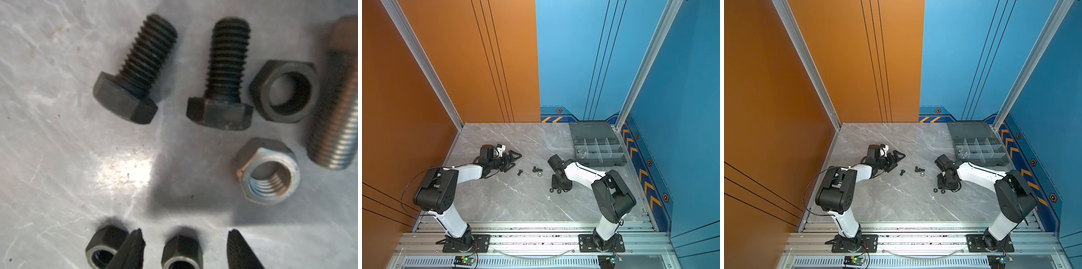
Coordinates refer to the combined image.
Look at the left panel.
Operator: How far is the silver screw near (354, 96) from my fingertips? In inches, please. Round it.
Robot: Roughly 3 inches
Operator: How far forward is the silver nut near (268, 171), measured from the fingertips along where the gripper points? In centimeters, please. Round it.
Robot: Roughly 1 centimeter
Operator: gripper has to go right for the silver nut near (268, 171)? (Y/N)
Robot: Y
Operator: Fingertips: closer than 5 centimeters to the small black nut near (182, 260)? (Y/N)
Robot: Y
